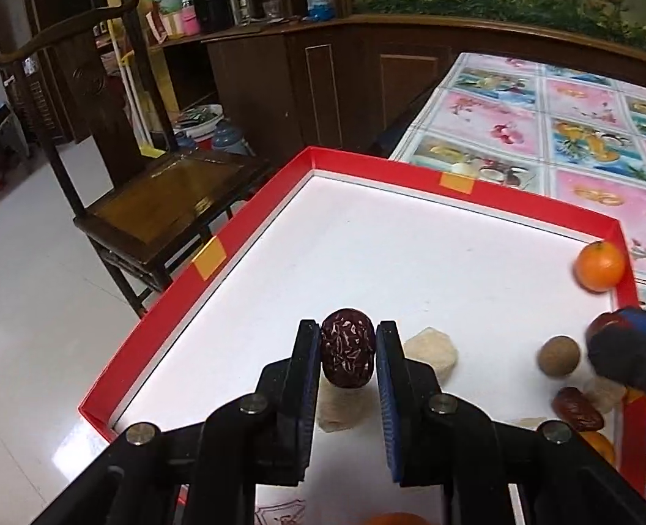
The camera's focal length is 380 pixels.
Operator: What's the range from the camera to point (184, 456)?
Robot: Approx. 7.1 cm
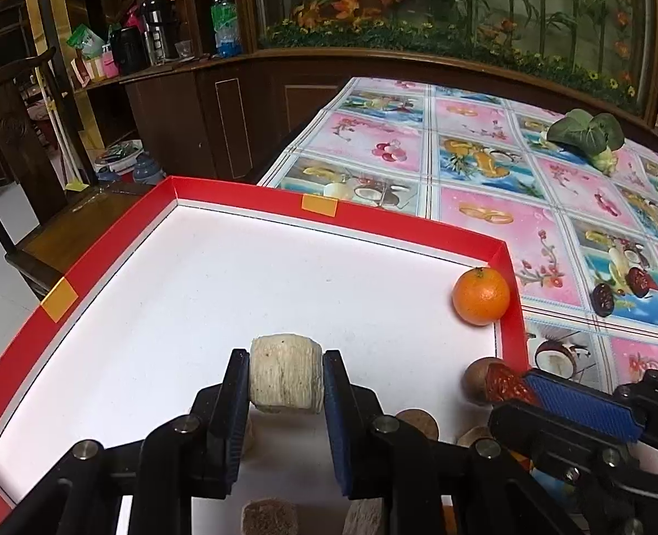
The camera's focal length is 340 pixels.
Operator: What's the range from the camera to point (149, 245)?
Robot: Approx. 22.5 cm
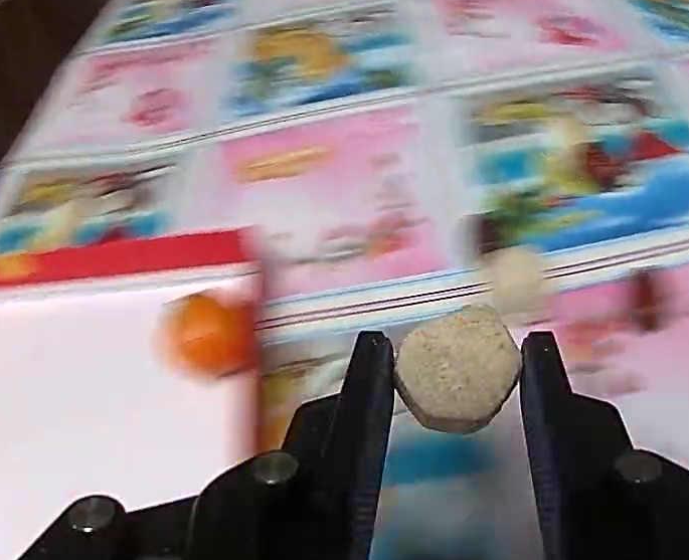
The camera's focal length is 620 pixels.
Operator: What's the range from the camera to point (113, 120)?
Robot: Approx. 40.9 cm
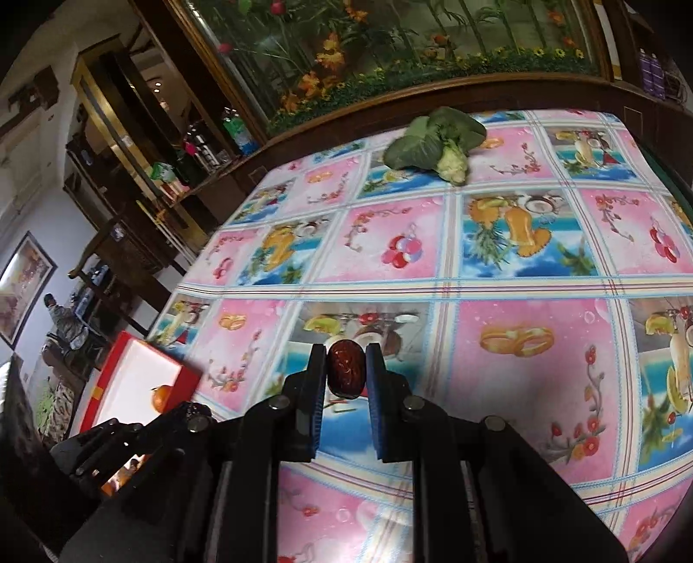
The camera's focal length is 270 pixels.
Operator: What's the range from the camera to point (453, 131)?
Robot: Approx. 26.9 cm
